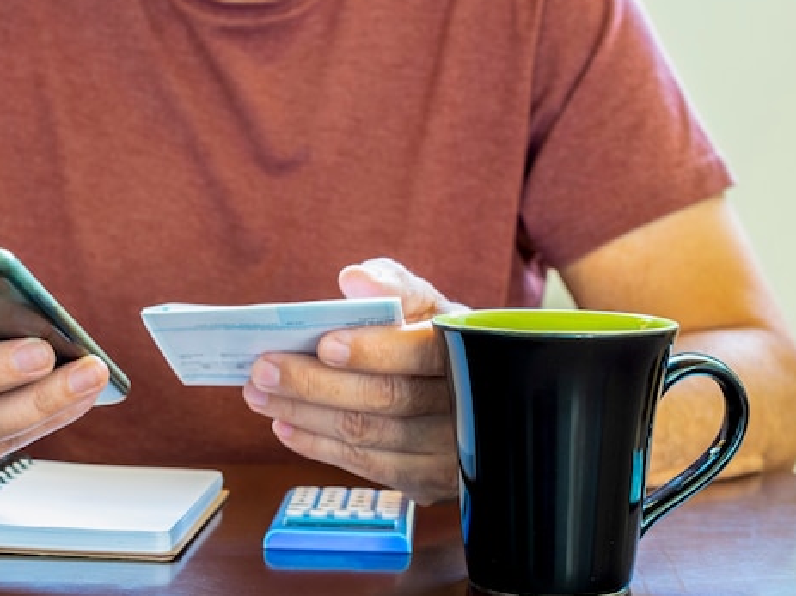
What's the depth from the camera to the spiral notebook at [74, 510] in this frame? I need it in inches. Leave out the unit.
34.8
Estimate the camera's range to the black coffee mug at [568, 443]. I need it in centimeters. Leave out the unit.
75.9
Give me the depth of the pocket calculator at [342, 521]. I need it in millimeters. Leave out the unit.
870
